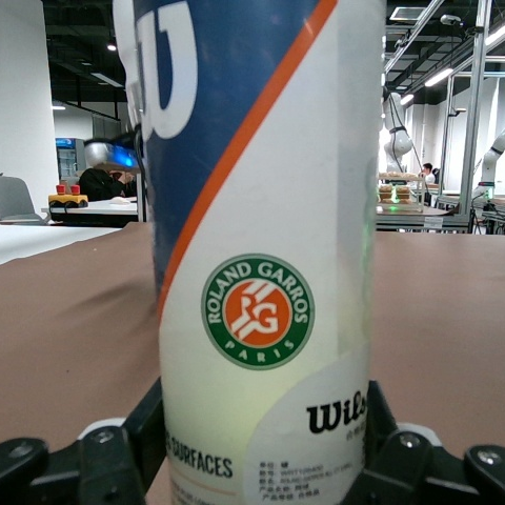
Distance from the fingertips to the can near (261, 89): 12 centimeters.
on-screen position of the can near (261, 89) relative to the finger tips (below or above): Above.
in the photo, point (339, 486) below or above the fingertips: Below.
